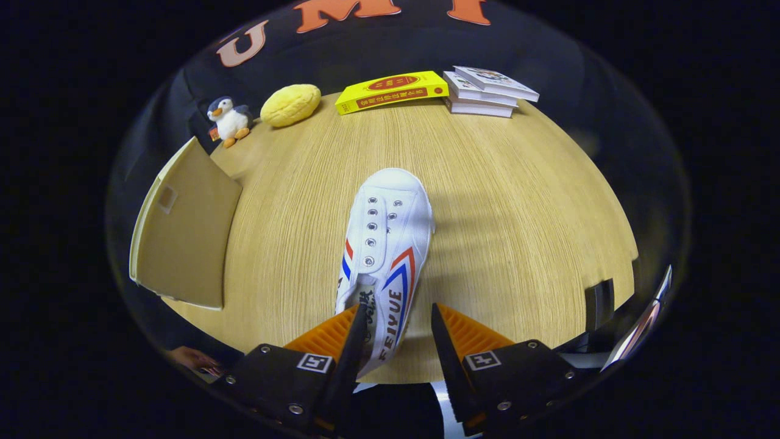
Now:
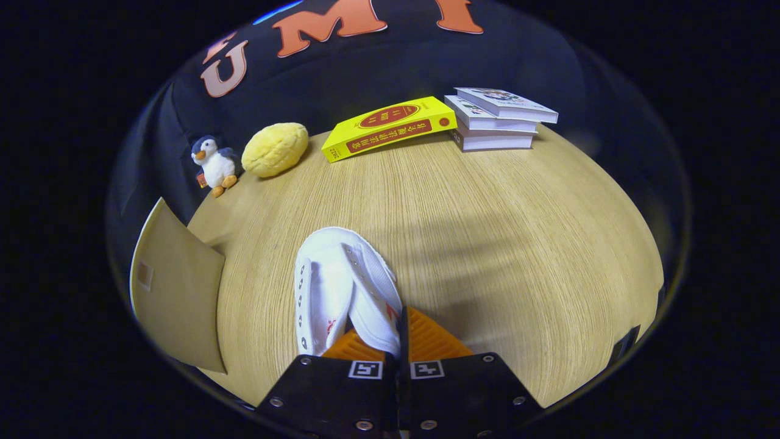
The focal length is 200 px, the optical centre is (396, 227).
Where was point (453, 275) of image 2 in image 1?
[431, 192]
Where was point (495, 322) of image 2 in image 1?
[461, 226]
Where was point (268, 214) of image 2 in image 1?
[284, 155]
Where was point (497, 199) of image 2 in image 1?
[472, 148]
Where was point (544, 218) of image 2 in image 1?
[509, 166]
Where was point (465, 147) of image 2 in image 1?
[453, 110]
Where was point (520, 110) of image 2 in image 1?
[504, 87]
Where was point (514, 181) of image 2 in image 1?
[489, 139]
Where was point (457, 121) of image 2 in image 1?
[449, 91]
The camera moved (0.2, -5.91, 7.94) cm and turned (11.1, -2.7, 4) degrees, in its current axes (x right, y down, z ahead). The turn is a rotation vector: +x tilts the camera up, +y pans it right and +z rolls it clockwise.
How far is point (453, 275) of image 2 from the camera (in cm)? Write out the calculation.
Match in image 1: (431, 192)
Lens distortion: too large to triangulate
Estimated depth ≈ 18.1 cm
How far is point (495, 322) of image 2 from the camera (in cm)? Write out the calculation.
Match in image 1: (461, 226)
Lens distortion: too large to triangulate
Estimated depth ≈ 14.2 cm
